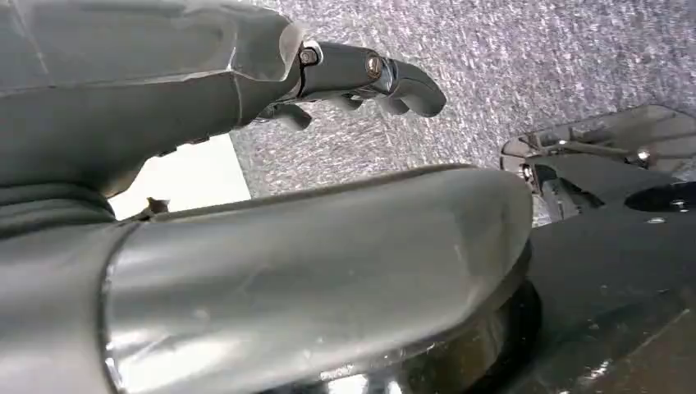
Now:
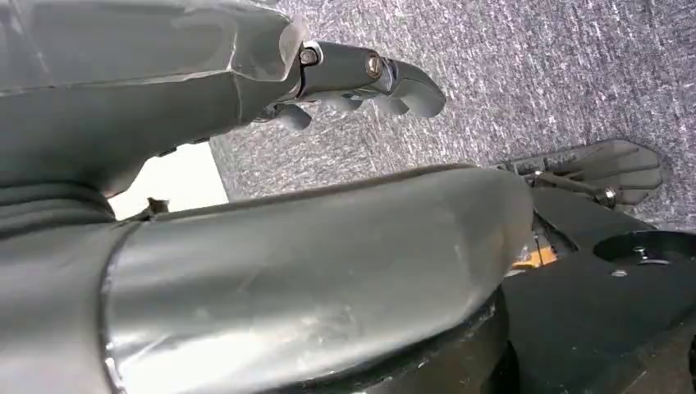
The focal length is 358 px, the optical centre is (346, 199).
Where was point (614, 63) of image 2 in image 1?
[651, 21]
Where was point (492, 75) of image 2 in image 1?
[516, 41]
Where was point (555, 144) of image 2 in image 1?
[582, 113]
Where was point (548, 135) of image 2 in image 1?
[575, 103]
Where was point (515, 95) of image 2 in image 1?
[539, 62]
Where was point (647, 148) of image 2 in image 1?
[685, 113]
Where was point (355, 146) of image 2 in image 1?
[371, 121]
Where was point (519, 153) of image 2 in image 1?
[543, 123]
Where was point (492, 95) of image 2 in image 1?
[515, 63]
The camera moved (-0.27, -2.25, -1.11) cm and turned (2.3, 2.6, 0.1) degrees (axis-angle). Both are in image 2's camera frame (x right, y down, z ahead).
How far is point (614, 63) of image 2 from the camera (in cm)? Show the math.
In image 1: (651, 21)
Lens distortion: small
With the camera's turn undone = (651, 21) rotated by (-2.3, -2.6, -0.1) degrees = (619, 44)
Shift in y = 44 − 63 = -19 px
Pixels from centre = 44 − 199 = -155 px
Depth = (focal length × move down − pixels from centre × move ahead) / shift = (358 × (-2.25) − (-155) × (-1.11)) / (-19) = (-805.5 − 172.05) / (-19) = -977.55 / (-19) = 51.4 cm
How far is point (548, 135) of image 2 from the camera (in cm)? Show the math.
In image 1: (575, 103)
Lens distortion: small
With the camera's turn undone = (575, 103) rotated by (-2.3, -2.6, -0.1) degrees = (551, 120)
Shift in y = 120 − 135 = -15 px
Pixels from centre = 120 − 199 = -79 px
Depth = (focal length × move down − pixels from centre × move ahead) / shift = (358 × (-2.25) − (-79) × (-1.11)) / (-15) = (-805.5 − 87.69) / (-15) = -893.19 / (-15) = 59.5 cm
